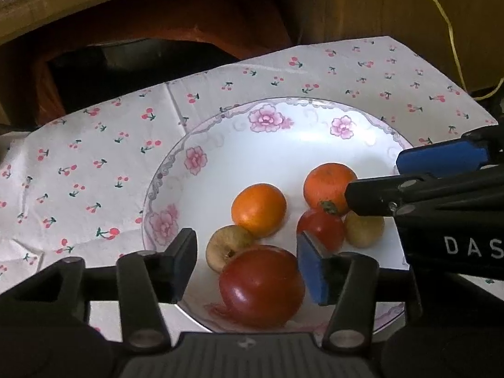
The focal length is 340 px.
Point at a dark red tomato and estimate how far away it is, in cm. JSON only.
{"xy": [323, 225], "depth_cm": 18.7}
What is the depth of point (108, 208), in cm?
24.3
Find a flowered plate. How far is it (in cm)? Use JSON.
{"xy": [274, 140], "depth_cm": 26.1}
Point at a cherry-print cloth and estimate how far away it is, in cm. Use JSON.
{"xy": [66, 190], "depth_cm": 25.9}
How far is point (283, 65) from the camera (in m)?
0.35
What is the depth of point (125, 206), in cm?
24.5
